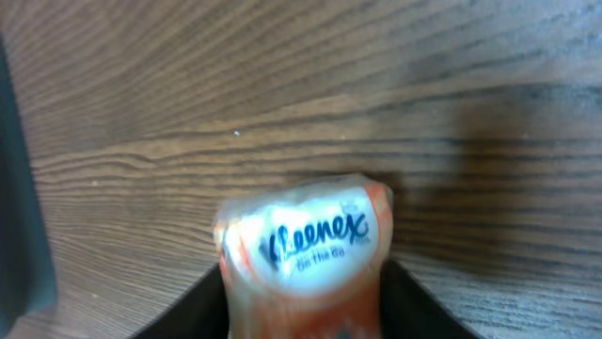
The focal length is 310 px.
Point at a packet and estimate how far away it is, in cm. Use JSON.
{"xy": [302, 235], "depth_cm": 7.7}
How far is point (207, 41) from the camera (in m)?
0.144
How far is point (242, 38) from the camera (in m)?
0.134
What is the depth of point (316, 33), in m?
0.115
